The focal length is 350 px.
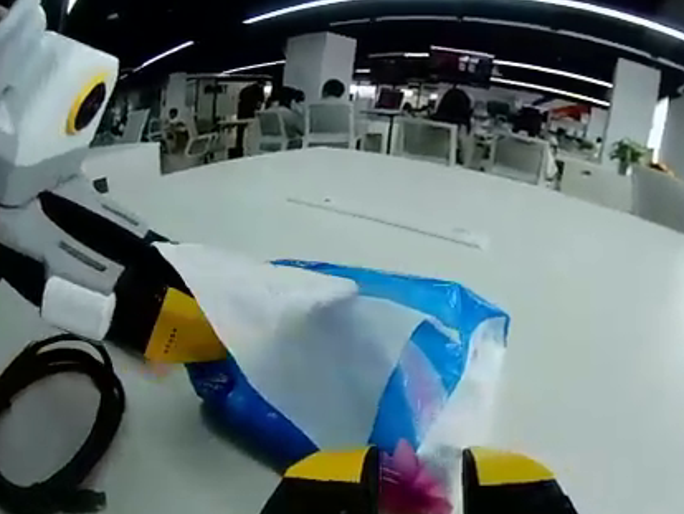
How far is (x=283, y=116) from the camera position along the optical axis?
10.508 feet

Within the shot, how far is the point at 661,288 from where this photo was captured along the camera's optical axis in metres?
0.301

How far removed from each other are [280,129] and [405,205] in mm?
3059

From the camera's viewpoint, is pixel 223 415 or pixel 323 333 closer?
pixel 323 333

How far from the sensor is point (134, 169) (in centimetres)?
181.0

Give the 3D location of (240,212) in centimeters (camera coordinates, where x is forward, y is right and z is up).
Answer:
(46.2, -14.0, 6.2)

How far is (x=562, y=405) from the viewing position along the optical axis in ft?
0.512

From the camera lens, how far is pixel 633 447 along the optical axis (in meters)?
0.118

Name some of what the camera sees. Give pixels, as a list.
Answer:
- coiled black cable (43, 428)

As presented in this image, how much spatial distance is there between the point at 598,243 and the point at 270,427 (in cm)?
52.5

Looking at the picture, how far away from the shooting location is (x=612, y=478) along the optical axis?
0.345 ft

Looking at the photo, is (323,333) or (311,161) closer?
(323,333)

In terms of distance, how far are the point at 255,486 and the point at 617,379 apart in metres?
0.228

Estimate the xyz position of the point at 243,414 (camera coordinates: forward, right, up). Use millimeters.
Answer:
(138, -46, -66)

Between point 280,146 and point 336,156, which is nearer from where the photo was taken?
point 336,156

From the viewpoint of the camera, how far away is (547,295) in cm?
27.8

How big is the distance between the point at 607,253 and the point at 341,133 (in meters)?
2.972

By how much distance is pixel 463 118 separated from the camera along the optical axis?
2702 millimetres
